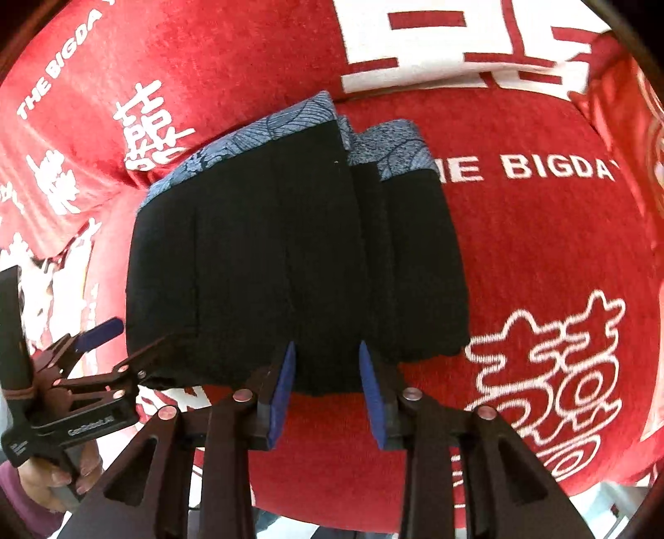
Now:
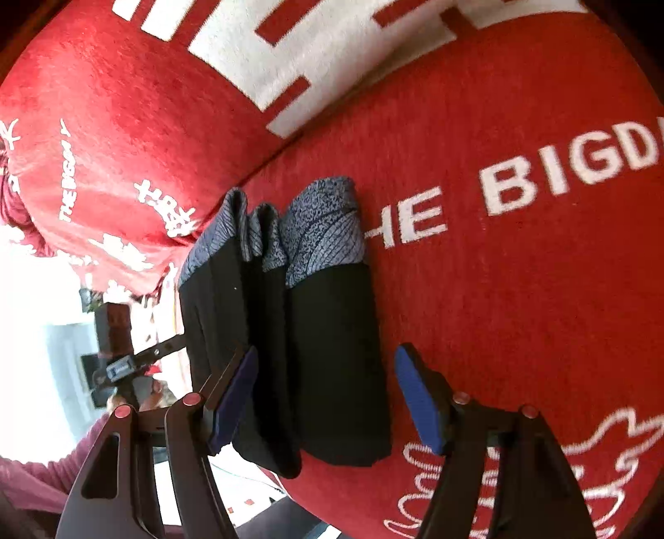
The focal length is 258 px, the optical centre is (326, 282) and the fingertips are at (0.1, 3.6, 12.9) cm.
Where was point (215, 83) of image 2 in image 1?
[328, 23]
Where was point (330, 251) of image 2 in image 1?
[426, 161]
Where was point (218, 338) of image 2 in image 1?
[278, 231]
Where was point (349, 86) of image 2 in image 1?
[416, 82]
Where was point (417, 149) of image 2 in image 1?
[460, 133]
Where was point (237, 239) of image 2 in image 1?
[336, 125]
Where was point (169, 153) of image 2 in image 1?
[223, 55]
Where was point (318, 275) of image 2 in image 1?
[422, 172]
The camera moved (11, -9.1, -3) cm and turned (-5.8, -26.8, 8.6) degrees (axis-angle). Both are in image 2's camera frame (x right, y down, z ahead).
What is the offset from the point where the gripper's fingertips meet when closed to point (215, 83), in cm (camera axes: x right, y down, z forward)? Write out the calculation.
Same point in image 1: (328, 23)
Lens distortion: too large to triangulate
Depth by eye ≈ 13.9 cm
Right of the camera ≈ -8.5 cm
Down from the camera ≈ -15.2 cm
From the fingertips = (right, down, depth) - fingertips = (-8.5, -15.2, 13.9) - (0.1, 3.6, 12.9) = (-8.6, -18.8, 1.0) cm
Would the fingertips close on that exact spot? no
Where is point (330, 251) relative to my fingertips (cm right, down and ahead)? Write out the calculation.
Same point in image 1: (426, 161)
Lens distortion: too large to triangulate
Depth by eye ≈ 13.2 cm
Right of the camera = (x - centre x) · depth / focal length = (330 - 326) · 13.2 / 258 = 0.2 cm
Down from the camera = (y - centre y) · depth / focal length = (251 - 282) · 13.2 / 258 = -1.6 cm
From the fingertips = (right, down, depth) - fingertips = (0.2, -1.6, 13.2) - (0.1, 3.6, 12.9) = (0.1, -5.2, 0.3) cm
Would the fingertips close on that exact spot? no
